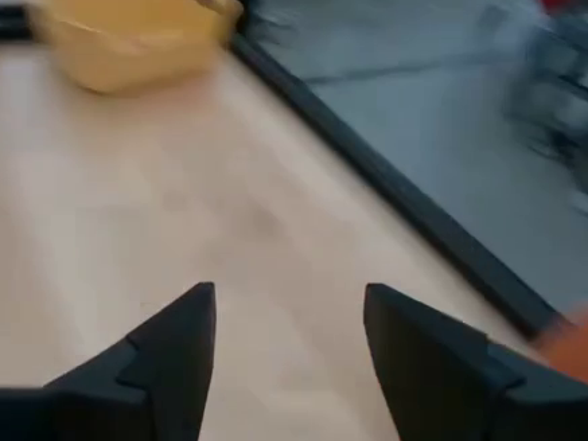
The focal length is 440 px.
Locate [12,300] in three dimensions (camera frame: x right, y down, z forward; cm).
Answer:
(-18.6, 5.3, 26.9)

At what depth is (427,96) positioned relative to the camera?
258.3cm

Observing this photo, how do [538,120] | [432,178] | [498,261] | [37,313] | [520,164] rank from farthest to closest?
[538,120], [520,164], [432,178], [498,261], [37,313]

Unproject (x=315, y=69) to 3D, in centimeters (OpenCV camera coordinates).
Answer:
(11.4, -85.7, 250.0)

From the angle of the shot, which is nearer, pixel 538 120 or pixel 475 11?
pixel 538 120

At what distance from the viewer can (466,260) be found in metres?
0.382

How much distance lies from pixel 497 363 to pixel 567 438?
1.9 centimetres

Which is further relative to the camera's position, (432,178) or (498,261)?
(432,178)

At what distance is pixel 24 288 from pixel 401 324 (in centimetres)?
28.0

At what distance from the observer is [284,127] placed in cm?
48.7

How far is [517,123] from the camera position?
8.534 ft

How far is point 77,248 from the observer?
0.310 m

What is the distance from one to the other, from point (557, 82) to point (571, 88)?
0.241 feet

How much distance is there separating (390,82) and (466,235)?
2.386 metres

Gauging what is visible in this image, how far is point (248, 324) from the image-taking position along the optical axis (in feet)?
0.995

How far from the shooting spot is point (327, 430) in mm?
267

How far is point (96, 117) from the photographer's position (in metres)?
0.419

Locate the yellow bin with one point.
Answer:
[133, 32]
